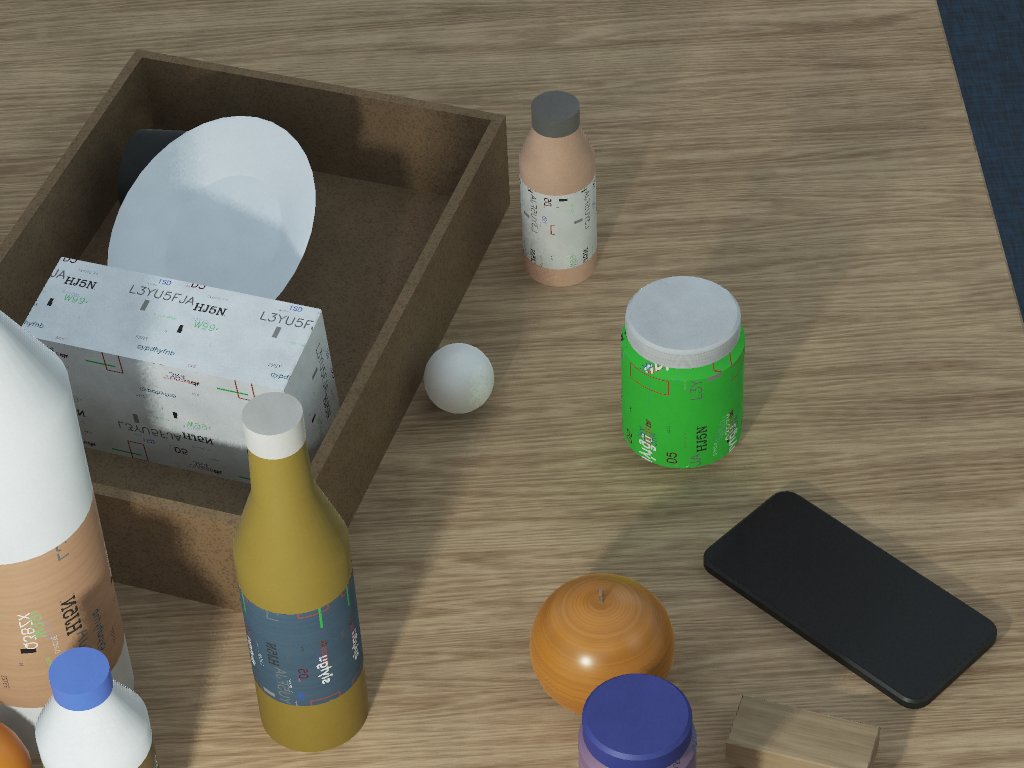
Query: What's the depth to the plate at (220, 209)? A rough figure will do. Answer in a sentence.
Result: The camera sees the plate at (220, 209) at a depth of 1.7 metres.
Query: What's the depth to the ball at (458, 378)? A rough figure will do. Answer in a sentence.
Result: The camera sees the ball at (458, 378) at a depth of 1.6 metres.
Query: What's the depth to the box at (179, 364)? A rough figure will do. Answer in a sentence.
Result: The camera sees the box at (179, 364) at a depth of 1.5 metres.
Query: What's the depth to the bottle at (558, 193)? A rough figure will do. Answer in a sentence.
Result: The camera sees the bottle at (558, 193) at a depth of 1.6 metres.
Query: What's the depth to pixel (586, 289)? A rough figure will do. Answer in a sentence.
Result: The camera sees pixel (586, 289) at a depth of 1.7 metres.
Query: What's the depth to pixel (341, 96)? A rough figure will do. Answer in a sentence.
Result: The camera sees pixel (341, 96) at a depth of 1.7 metres.
